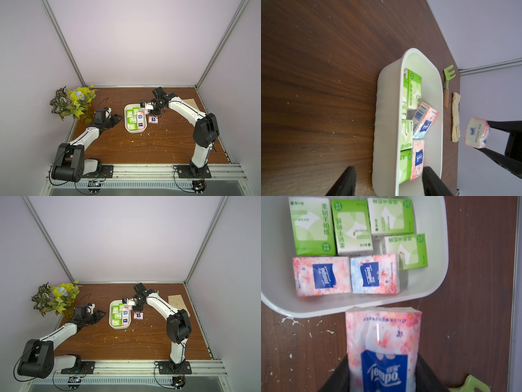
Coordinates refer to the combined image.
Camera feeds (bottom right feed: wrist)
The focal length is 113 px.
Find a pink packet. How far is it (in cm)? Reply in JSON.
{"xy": [383, 340], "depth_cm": 6.7}
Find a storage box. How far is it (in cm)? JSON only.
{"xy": [263, 259], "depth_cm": 14.0}
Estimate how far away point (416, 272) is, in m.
0.209
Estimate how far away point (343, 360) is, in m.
0.080
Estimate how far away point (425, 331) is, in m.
0.250
